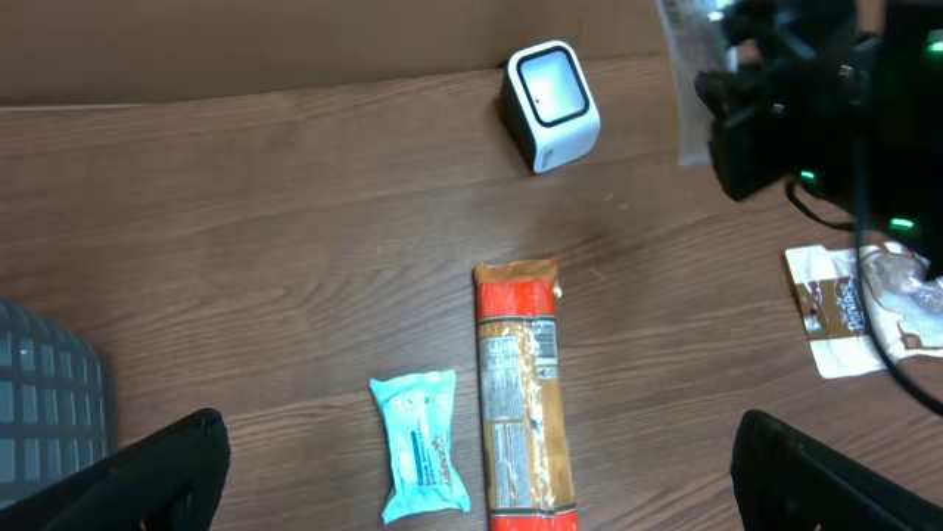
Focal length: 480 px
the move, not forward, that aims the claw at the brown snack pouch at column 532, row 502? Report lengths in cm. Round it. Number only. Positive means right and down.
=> (+5, +31)
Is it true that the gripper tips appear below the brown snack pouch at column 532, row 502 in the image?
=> no
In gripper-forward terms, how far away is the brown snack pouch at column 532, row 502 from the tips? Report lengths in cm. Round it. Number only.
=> 22
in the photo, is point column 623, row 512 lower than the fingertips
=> yes
